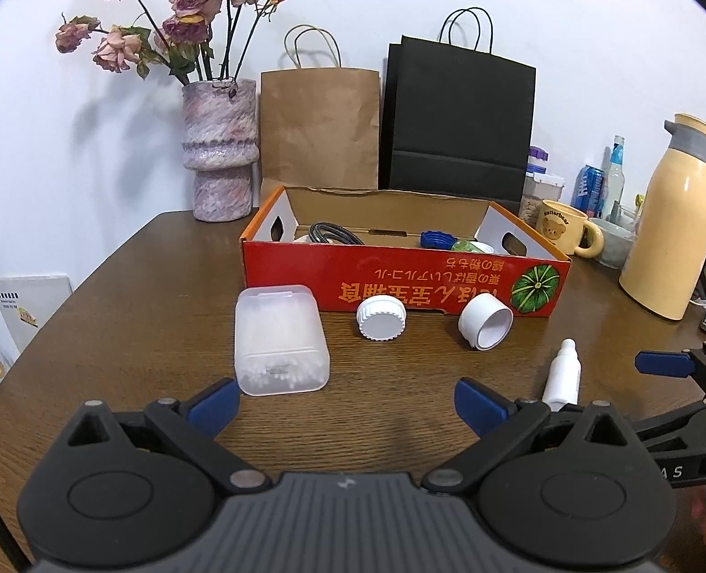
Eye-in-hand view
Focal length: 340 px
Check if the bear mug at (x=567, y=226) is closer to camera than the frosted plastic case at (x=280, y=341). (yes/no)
No.

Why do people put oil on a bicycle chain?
Oil reduces friction and helps keep the chain from wearing out or rusting.

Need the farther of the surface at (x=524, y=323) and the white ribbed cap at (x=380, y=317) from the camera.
The surface at (x=524, y=323), by depth.

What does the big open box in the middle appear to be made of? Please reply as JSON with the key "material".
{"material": "cardboard"}

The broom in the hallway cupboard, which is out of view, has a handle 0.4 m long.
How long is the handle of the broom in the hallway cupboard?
The broom's handle is 0.4 m long.

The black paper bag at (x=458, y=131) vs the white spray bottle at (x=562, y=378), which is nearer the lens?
The white spray bottle is closer.

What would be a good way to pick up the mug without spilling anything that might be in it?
Take it by its handle and keep it upright as you lift.

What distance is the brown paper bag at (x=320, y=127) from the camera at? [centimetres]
The camera is 51.7 centimetres from the brown paper bag at (x=320, y=127).

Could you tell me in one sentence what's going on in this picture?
A black gripper with blue pads faces a dark wooden table holding an open red box and several small plastic items, with shopping bags, flowers and drinkware behind them.

